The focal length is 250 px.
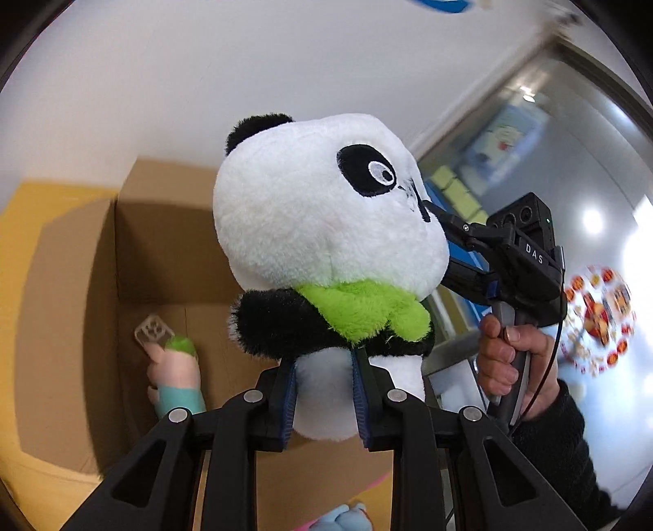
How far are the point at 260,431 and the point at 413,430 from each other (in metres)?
0.045

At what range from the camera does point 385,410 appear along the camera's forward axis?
0.073m

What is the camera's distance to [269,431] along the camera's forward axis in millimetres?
65

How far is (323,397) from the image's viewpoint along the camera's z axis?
0.100 metres

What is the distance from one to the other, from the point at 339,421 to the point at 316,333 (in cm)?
4.5

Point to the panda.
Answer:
[326, 213]

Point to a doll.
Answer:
[175,367]

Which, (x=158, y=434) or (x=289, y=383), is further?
(x=289, y=383)

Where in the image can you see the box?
[164, 254]

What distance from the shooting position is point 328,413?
0.101 metres

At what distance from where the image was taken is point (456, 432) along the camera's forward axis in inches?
2.34

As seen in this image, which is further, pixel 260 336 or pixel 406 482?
pixel 260 336

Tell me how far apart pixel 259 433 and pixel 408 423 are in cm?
4.5

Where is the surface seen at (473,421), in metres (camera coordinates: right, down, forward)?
(0.046, 0.044, 0.058)

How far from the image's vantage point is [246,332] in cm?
9.7

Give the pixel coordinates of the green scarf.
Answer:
(363, 311)

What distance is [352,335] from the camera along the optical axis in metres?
0.103

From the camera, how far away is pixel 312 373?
3.97 inches

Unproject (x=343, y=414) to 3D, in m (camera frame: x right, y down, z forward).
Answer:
(0.009, 0.061, 0.102)

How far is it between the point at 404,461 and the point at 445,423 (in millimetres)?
25
